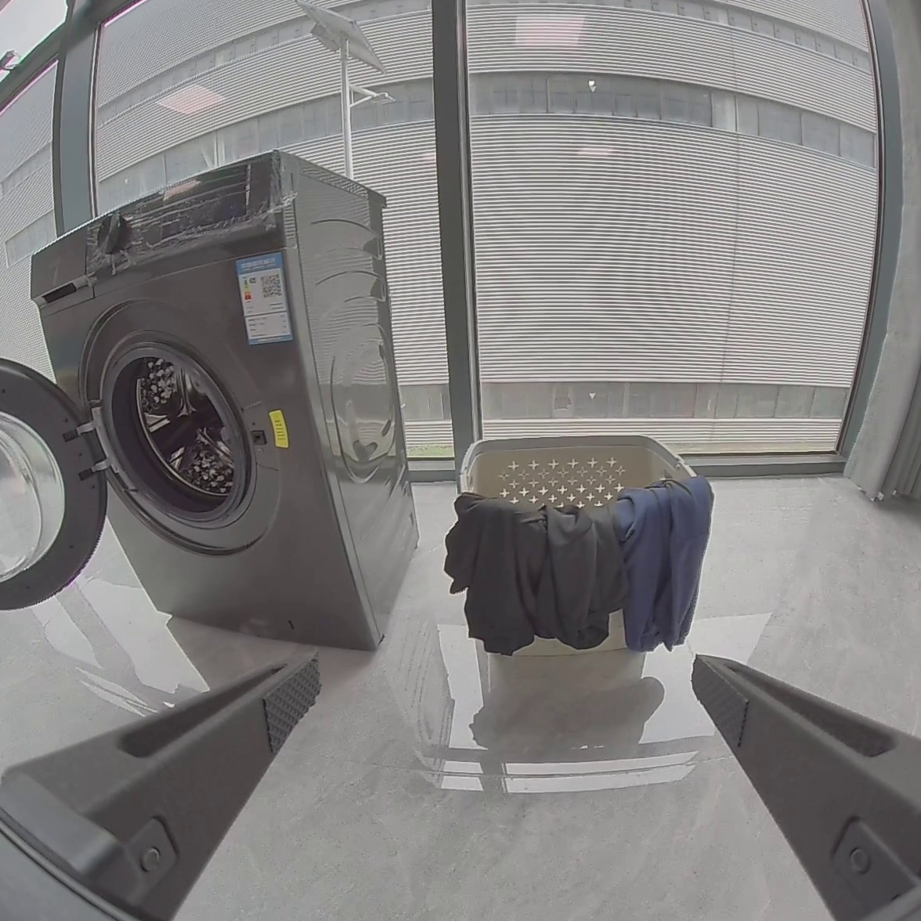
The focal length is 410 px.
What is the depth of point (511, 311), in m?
1.199
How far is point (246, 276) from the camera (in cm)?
43.3
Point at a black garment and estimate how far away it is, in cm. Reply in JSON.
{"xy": [543, 574], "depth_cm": 56.2}
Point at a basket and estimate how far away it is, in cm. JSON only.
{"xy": [590, 469], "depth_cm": 81.2}
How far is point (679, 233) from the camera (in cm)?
106.9
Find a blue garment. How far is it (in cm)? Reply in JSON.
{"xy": [663, 519], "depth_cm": 55.0}
